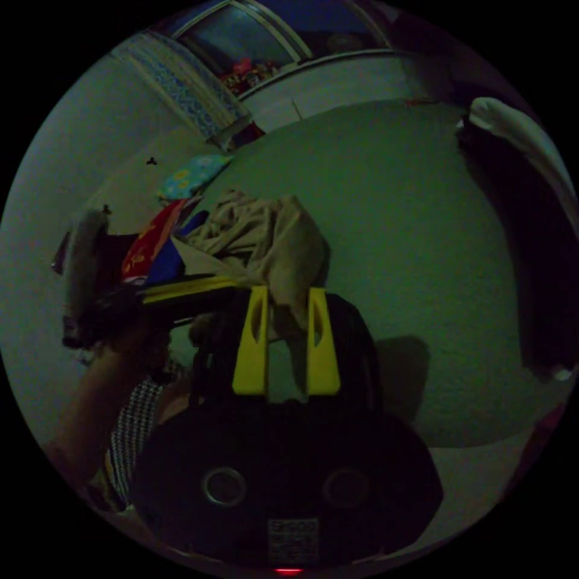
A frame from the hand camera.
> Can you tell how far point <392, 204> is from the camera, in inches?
I'd say 8 in.
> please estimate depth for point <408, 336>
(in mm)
Depth: 145 mm.
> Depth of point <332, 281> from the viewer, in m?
0.22 m or so.
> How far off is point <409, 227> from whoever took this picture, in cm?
Point <409, 227> sits about 18 cm away.
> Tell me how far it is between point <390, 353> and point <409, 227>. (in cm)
My estimate is 16 cm.
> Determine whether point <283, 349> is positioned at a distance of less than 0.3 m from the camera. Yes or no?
yes
